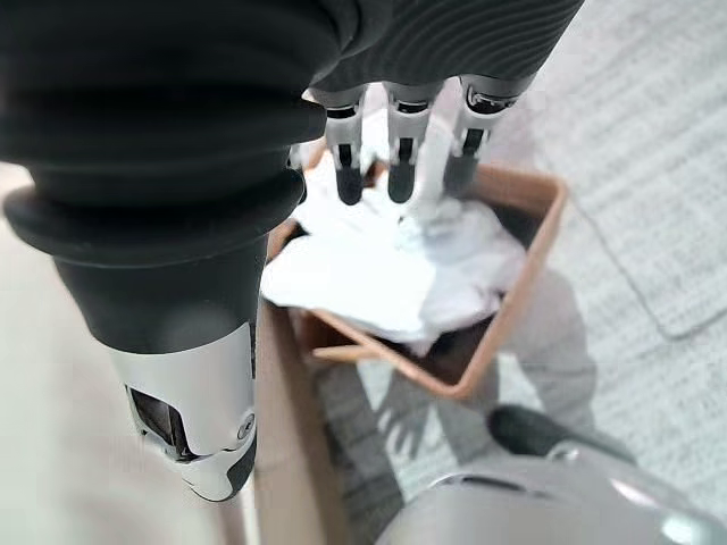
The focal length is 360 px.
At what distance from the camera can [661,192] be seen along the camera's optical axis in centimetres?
57.5

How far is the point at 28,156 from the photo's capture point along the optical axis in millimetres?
47

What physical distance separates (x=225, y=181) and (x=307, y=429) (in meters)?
0.528

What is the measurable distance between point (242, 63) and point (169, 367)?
0.054 meters

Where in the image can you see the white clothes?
(370,258)

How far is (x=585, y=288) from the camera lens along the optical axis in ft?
1.897

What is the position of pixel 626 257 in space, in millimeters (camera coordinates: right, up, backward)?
(443, 52, -569)

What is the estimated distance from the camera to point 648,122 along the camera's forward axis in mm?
610

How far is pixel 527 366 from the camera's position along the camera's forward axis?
22.86 inches

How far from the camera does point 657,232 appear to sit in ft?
1.842

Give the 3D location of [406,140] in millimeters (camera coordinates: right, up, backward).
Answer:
(27, 67, -160)

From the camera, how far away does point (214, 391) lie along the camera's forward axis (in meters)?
0.076

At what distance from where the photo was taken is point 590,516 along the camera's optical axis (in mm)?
216

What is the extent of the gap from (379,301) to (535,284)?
0.311 metres

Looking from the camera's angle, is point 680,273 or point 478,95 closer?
point 478,95

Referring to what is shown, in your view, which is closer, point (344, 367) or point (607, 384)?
point (607, 384)

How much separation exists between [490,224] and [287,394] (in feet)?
1.222

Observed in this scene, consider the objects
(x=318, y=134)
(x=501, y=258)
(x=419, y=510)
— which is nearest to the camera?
(x=318, y=134)
